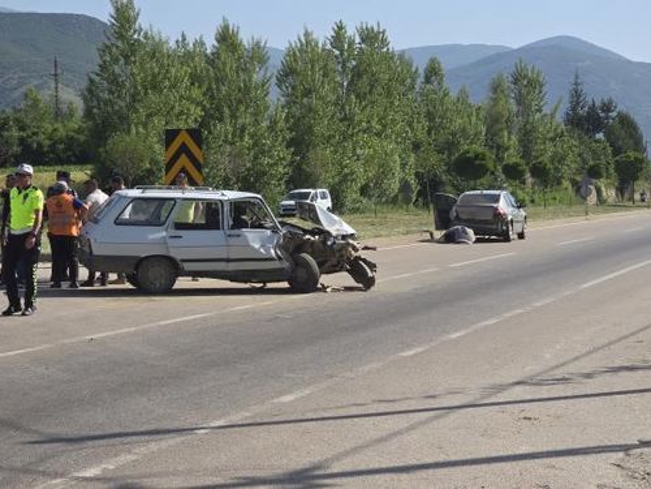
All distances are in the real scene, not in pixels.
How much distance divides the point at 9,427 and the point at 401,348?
4.84 meters

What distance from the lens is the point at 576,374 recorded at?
970 centimetres

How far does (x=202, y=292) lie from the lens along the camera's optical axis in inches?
655

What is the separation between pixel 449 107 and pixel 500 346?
2455 inches

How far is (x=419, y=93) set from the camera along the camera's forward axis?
242ft

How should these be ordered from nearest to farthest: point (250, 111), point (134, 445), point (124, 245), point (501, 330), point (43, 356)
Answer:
point (134, 445), point (43, 356), point (501, 330), point (124, 245), point (250, 111)

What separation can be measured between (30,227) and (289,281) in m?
4.57

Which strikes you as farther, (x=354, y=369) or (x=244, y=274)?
(x=244, y=274)

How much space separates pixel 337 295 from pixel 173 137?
573 centimetres

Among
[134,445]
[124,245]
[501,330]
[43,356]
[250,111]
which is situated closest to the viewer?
[134,445]

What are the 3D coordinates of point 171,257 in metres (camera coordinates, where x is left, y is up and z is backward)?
(2.27, -0.19, -16.07)

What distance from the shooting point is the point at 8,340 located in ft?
36.8

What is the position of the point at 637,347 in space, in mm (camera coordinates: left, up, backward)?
(-3279, -1081, -11457)

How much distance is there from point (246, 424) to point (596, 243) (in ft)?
85.3

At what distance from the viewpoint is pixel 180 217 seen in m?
16.2

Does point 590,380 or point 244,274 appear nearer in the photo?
point 590,380

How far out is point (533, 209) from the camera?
68.6 meters

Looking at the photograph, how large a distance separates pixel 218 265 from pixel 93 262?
1808 millimetres

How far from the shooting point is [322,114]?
57878 millimetres

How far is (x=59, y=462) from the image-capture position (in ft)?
20.9

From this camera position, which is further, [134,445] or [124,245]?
[124,245]

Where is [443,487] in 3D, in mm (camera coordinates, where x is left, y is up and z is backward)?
(-647, -1329, -5991)

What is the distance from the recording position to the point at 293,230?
55.4 ft
